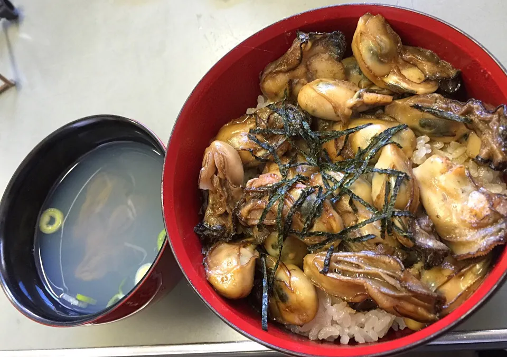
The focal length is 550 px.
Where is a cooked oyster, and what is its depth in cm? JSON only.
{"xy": [374, 283], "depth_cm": 22.8}
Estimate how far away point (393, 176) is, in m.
0.236
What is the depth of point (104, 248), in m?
0.314
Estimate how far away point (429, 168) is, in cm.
23.6
